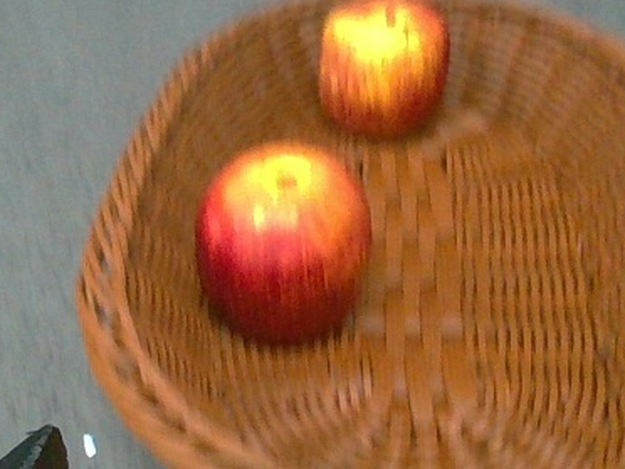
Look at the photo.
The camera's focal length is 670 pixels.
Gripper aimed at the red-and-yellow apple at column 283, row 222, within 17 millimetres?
No.

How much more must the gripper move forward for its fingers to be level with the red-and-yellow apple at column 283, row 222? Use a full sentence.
For the fingertips to be even with the red-and-yellow apple at column 283, row 222, the arm must advance 140 millimetres.

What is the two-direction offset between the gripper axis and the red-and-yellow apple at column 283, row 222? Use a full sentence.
Aligning the claw with the red-and-yellow apple at column 283, row 222 in the end effector's frame takes 5 millimetres left and 27 millimetres down.

